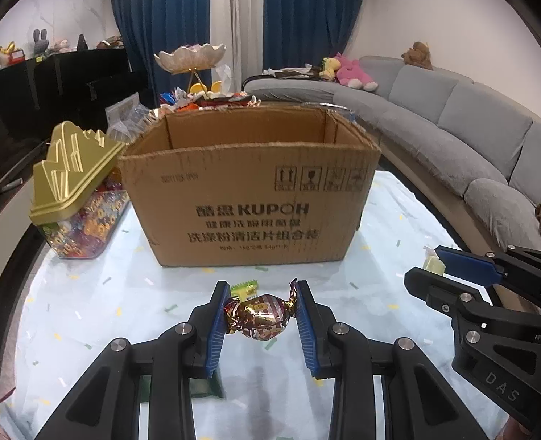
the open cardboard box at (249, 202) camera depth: 7.6 in
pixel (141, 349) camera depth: 2.5 in
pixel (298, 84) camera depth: 64.9 in
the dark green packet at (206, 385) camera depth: 5.7 in
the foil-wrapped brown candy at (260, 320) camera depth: 3.8 in
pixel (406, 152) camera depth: 37.8 in
